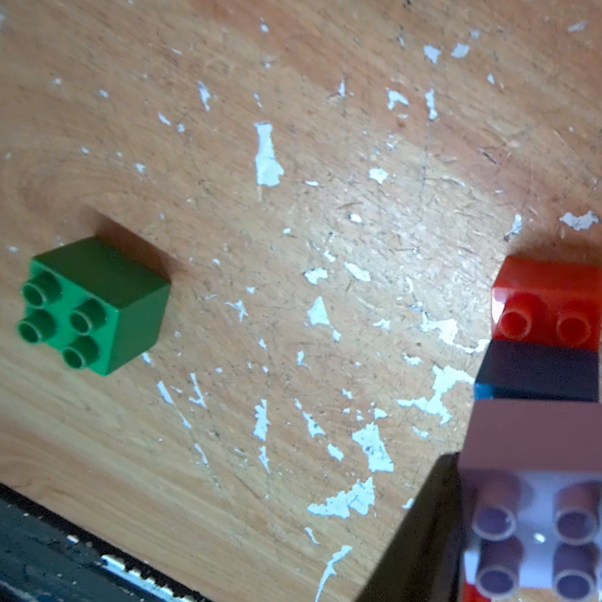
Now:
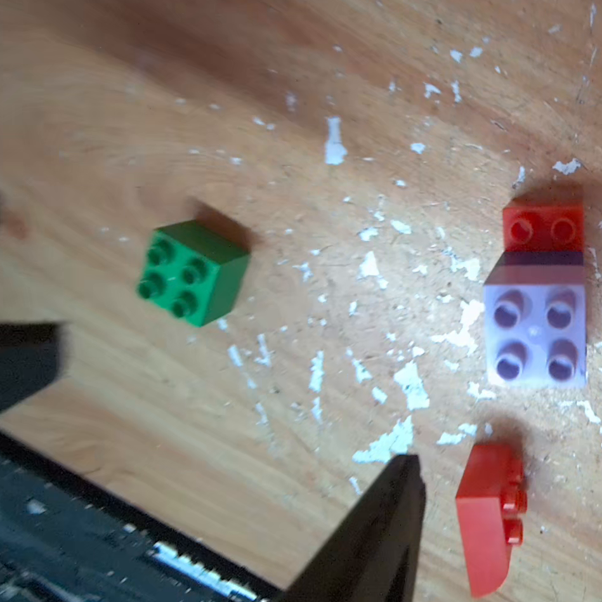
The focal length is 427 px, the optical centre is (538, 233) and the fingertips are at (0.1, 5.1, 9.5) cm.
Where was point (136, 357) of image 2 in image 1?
[50, 380]
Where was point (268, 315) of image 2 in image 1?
[199, 354]
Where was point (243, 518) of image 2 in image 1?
[190, 549]
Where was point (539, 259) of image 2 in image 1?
[539, 377]
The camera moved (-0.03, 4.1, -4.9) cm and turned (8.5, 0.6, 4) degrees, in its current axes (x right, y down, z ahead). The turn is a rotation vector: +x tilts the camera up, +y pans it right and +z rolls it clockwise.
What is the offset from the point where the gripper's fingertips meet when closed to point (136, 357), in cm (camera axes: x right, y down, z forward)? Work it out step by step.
Same point in image 1: (50, 380)
Lens distortion: small
Corrected for the turn = (50, 380) rotated by (-8.5, -0.6, -4) degrees = (18, 496)
Parallax in y = 496 - 357 = 139 px
Pixels from centre = 496 - 233 = 263 px
Depth = (focal length · move down - pixels from centre · move ahead) / parallax = (427 · 4.1 - 263 · (-4.9)) / 139 = (1750.7 - (-1288.7)) / 139 = 3039.4 / 139 = 21.9 cm
Right of the camera ≈ -20.7 cm
Down from the camera ≈ 6.0 cm
From the fingertips = (right, down, depth) - fingertips = (-20.7, 6.0, 21.9) - (0.1, 5.1, 9.5) = (-20.8, 0.9, 12.4) cm
Between the fingers? no
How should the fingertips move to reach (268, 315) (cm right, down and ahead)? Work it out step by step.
Same point in image 1: (199, 354)
Lens distortion: small
Corrected for the turn = (199, 354) rotated by (-8.5, -0.6, -4) degrees = (183, 453)
Parallax in y = 453 - 315 = 138 px
Pixels from centre = 453 - 233 = 220 px
Depth = (focal length · move down - pixels from centre · move ahead) / parallax = (427 · 4.1 - 220 · (-4.9)) / 138 = (1750.7 - (-1078)) / 138 = 2828.7 / 138 = 20.5 cm
Right of the camera ≈ -12.9 cm
Down from the camera ≈ 3.7 cm
From the fingertips = (right, down, depth) - fingertips = (-12.9, 3.7, 20.5) - (0.1, 5.1, 9.5) = (-13.0, -1.4, 11.0) cm
Between the fingers? no
